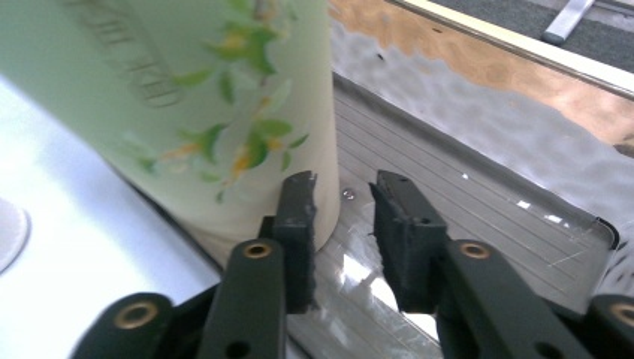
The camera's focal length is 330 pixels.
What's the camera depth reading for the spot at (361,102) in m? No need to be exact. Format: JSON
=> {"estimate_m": 0.23}
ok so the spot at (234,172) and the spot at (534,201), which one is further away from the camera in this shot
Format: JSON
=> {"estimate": "spot at (534,201)"}
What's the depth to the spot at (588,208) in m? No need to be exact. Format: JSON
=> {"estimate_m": 0.18}
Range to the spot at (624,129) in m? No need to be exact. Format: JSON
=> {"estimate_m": 0.14}
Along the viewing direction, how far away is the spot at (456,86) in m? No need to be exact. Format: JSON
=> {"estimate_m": 0.18}
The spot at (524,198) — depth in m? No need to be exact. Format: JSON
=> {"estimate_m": 0.19}
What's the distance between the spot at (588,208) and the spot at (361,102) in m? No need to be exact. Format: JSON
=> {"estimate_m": 0.15}
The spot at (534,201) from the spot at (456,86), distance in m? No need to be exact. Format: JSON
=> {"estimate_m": 0.08}
